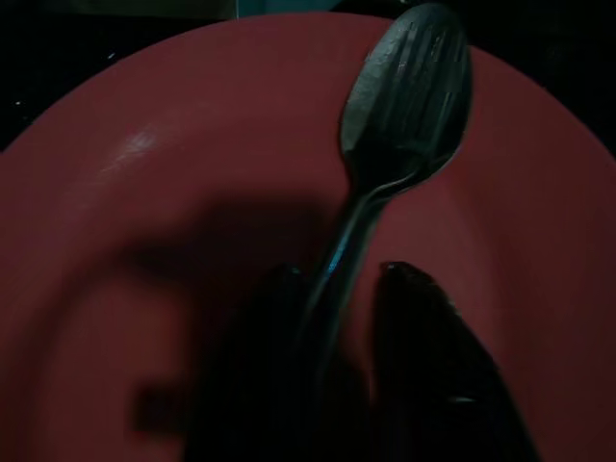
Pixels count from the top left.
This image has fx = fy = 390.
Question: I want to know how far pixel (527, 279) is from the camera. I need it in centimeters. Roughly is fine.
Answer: approximately 11 centimeters

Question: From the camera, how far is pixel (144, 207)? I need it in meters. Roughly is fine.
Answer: approximately 0.13 meters

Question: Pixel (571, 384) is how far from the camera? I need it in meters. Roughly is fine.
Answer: approximately 0.10 meters

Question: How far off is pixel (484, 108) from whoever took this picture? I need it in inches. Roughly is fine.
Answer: approximately 5 inches

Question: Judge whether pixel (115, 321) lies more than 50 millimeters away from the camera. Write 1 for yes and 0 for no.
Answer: 1

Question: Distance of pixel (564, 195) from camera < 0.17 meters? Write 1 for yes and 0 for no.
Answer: 1

